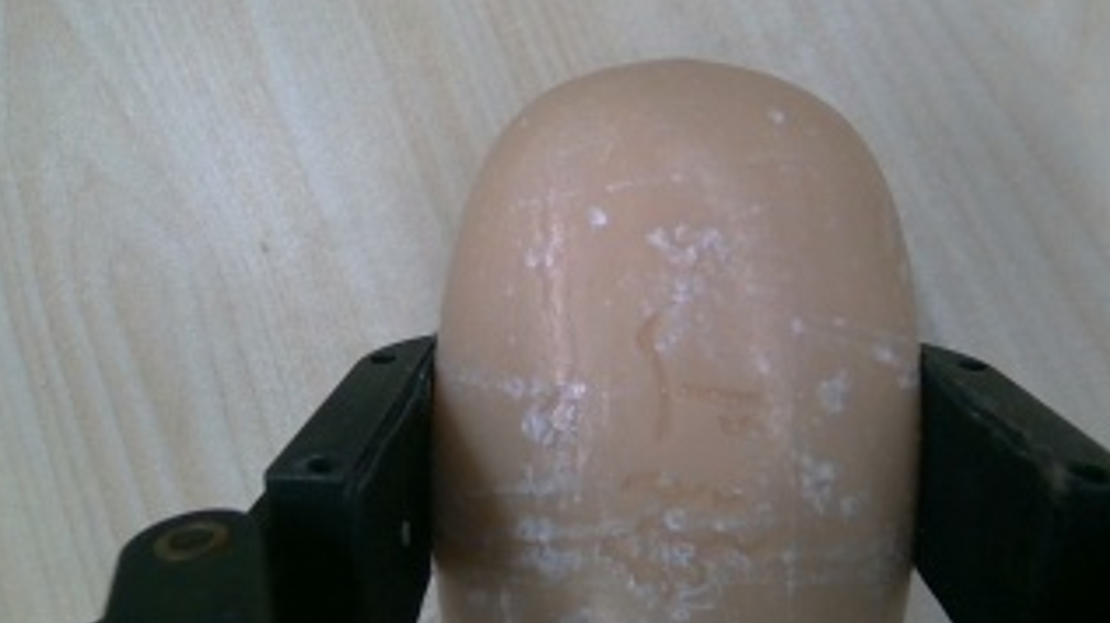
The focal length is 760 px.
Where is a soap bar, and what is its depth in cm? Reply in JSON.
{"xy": [677, 404], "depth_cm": 7.1}
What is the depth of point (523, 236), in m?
0.076
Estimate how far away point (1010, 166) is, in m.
0.130
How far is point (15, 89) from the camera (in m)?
0.136
